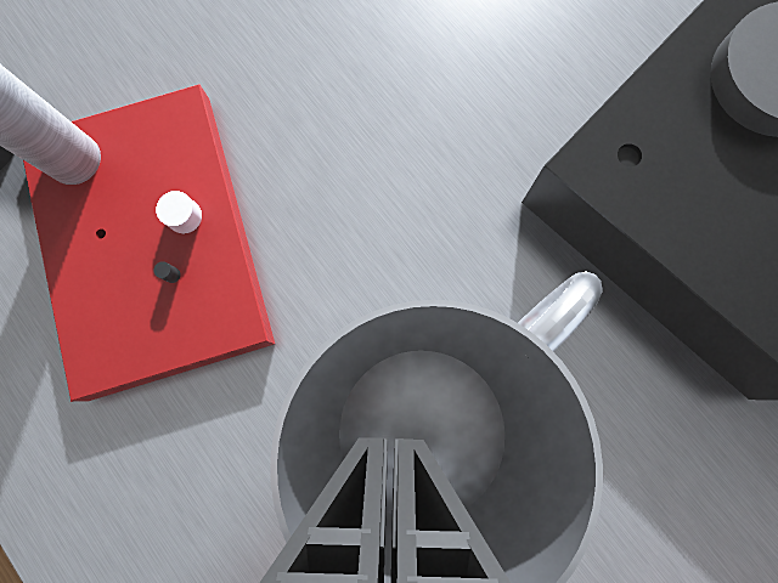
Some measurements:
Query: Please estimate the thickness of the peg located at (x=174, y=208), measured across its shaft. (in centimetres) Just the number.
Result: 1.6
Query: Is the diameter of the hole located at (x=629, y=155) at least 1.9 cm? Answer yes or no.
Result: No.
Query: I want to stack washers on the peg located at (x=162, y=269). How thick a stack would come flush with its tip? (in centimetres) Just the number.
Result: 1.1
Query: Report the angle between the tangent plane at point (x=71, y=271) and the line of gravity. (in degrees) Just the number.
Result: 90
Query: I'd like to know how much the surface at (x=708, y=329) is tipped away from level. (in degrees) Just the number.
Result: 90
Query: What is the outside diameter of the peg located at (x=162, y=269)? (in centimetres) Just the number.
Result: 0.7
